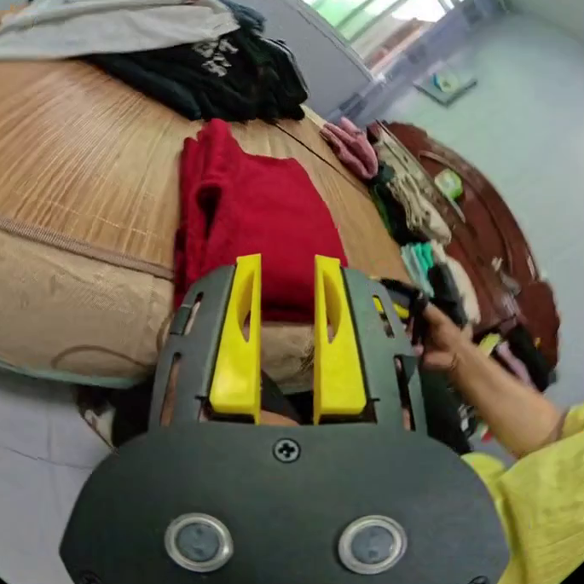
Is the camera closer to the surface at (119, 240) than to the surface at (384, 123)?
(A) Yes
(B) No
(A) Yes
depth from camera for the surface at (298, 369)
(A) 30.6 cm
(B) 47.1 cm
(B) 47.1 cm
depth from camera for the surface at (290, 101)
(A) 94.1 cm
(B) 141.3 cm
(A) 94.1 cm
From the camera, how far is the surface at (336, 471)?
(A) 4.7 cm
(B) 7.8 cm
(A) 4.7 cm
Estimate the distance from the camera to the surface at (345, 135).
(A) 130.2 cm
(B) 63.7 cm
(A) 130.2 cm
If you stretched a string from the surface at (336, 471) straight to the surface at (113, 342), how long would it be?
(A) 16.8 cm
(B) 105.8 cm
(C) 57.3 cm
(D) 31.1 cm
(D) 31.1 cm
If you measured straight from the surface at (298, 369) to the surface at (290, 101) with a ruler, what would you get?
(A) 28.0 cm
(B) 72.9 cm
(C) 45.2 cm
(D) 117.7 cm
(D) 117.7 cm
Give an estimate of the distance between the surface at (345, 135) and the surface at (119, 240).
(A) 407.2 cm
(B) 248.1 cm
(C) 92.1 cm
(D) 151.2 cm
(D) 151.2 cm
